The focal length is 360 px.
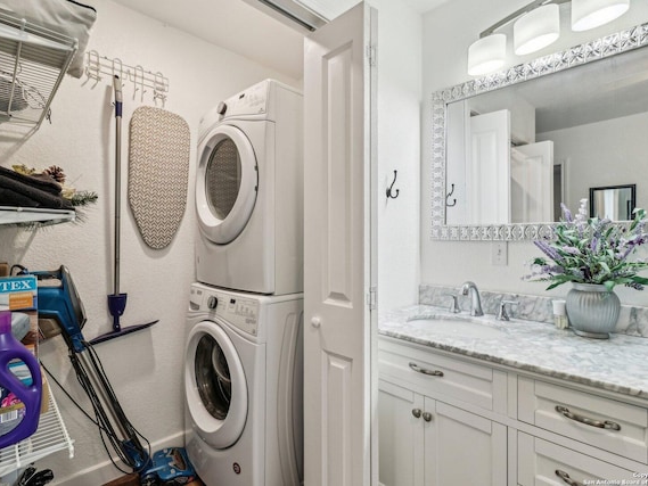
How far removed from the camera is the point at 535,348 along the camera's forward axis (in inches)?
51.6

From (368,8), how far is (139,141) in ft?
4.38

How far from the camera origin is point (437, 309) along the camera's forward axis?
2044mm

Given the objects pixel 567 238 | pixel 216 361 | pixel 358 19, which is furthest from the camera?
pixel 216 361

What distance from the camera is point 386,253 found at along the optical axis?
1.98 metres

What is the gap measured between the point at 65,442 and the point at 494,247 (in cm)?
190

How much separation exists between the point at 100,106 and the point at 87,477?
1.83 meters

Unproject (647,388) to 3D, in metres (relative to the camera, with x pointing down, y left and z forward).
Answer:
(0.39, -0.86, 0.97)

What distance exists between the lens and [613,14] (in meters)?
1.47

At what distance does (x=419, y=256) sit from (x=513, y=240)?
1.73ft

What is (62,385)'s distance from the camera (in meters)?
1.64

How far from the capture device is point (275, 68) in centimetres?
252

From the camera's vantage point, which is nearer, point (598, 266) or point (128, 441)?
point (598, 266)

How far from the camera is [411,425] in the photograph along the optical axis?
57.9 inches

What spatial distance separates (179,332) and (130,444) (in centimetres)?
58

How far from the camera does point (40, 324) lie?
137cm

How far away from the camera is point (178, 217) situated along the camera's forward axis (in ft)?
6.68

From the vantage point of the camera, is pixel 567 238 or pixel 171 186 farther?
pixel 171 186

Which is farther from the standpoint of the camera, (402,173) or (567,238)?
(402,173)

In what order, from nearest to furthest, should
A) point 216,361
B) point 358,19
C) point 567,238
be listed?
point 358,19 → point 567,238 → point 216,361

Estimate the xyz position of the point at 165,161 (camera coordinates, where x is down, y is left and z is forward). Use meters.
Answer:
(-0.46, 0.89, 1.97)

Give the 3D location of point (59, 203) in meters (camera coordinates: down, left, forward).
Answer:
(-0.10, 0.66, 0.88)

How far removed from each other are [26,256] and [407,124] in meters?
2.04
